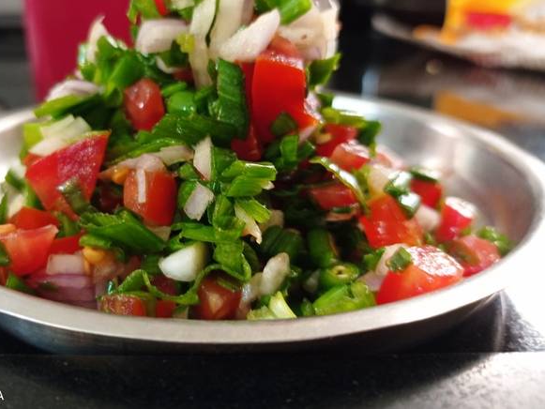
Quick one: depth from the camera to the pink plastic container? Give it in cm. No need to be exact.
44 centimetres.
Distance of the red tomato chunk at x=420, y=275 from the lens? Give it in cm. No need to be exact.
24 centimetres.
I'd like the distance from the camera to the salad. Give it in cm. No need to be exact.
25 centimetres.
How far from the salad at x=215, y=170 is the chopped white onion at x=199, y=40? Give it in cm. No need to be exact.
4 centimetres.
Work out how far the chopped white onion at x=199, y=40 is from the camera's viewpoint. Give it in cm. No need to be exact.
27 centimetres.
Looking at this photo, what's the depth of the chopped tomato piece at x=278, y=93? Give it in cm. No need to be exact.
26 centimetres.
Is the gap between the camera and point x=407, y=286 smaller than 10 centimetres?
No.
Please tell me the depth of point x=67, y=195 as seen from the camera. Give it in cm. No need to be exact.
27 centimetres.
